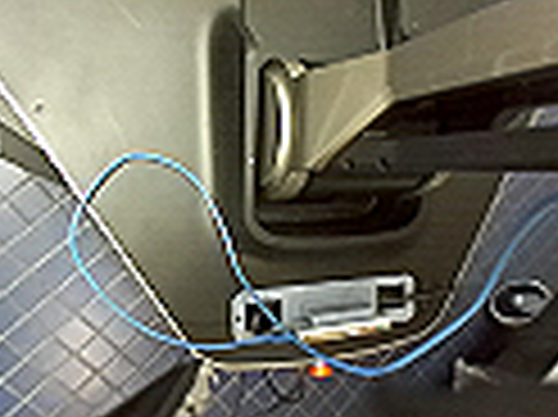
Point (93, 106) appears at a camera distance of 34.2 centimetres.
Point (288, 65) appears at a camera distance of 33.9 centimetres.
Point (546, 278) appears at a camera distance of 109.2 centimetres.
Point (483, 333) appears at a camera distance of 101.9 centimetres.
Point (24, 106) appears at a camera distance of 32.0 centimetres.
Point (183, 133) appears at a camera distance of 37.3 centimetres.
The depth of point (2, 61) is 31.4 centimetres.
